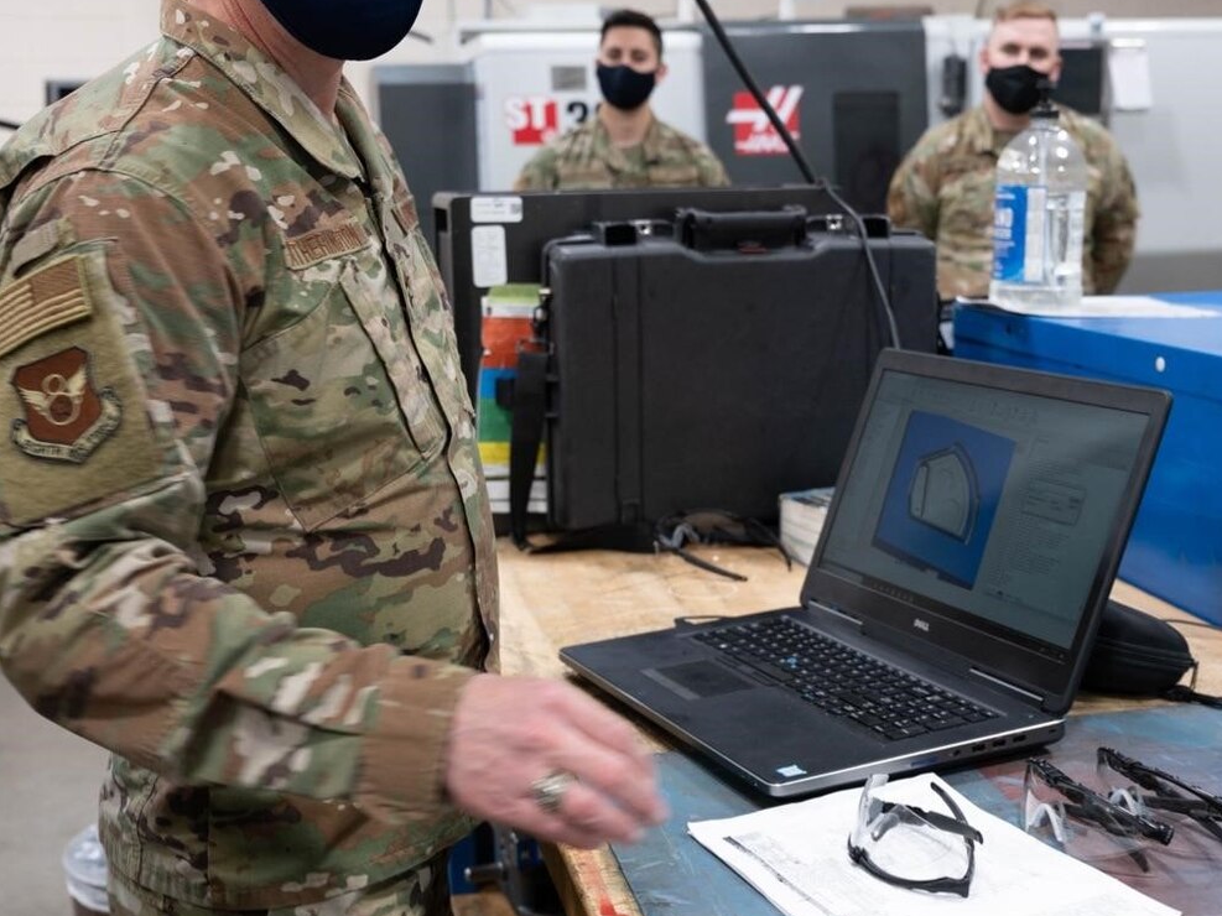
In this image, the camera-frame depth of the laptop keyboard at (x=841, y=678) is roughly 52.0 inches.
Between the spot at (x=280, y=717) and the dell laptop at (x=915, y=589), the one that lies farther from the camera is the dell laptop at (x=915, y=589).
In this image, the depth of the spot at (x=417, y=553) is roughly 46.1 inches.
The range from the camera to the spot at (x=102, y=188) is 40.6 inches.
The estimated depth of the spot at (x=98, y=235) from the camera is 39.9 inches.
